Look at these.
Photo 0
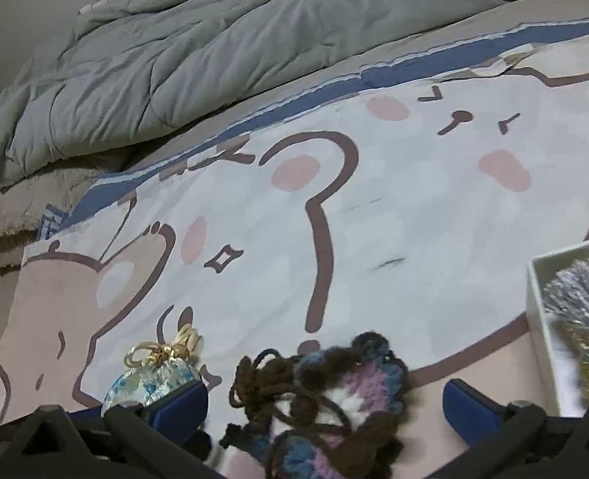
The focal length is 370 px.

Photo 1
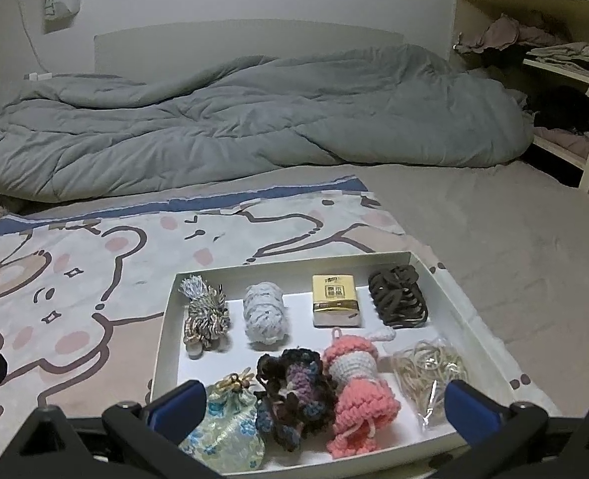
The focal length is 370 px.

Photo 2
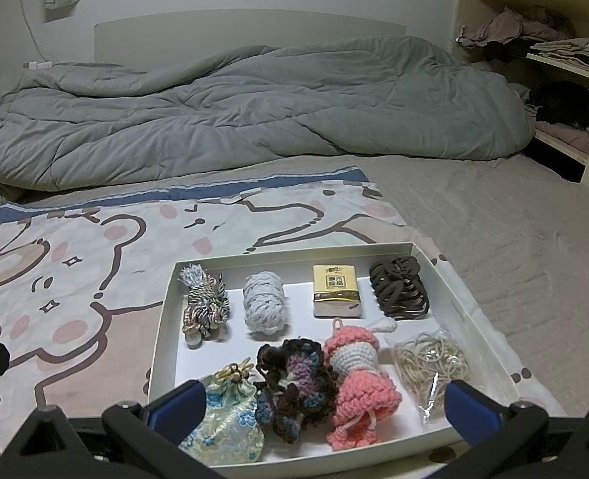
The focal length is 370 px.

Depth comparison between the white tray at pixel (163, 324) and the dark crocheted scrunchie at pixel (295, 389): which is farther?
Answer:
the white tray
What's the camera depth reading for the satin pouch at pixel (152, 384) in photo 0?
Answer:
212 mm
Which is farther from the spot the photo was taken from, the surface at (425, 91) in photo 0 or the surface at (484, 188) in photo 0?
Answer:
the surface at (425, 91) in photo 0
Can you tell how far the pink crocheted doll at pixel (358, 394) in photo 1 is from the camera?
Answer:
281 mm
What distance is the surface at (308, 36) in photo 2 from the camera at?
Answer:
1225 mm
